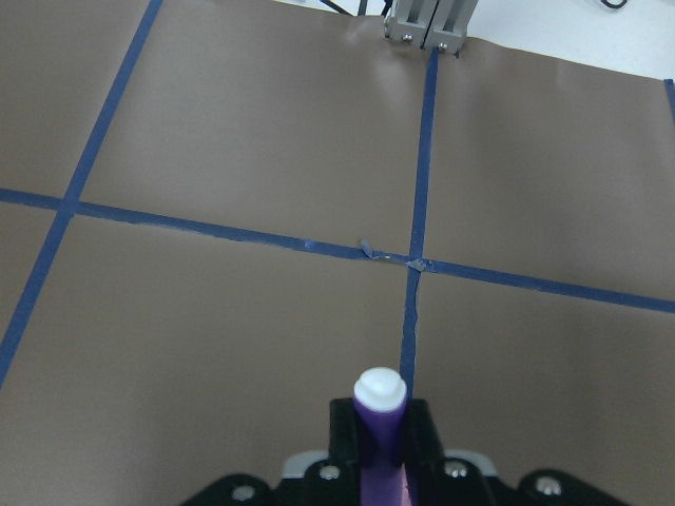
- How big is the gap between the gripper tips and the purple pen? (Unit: cm)
= 2.9
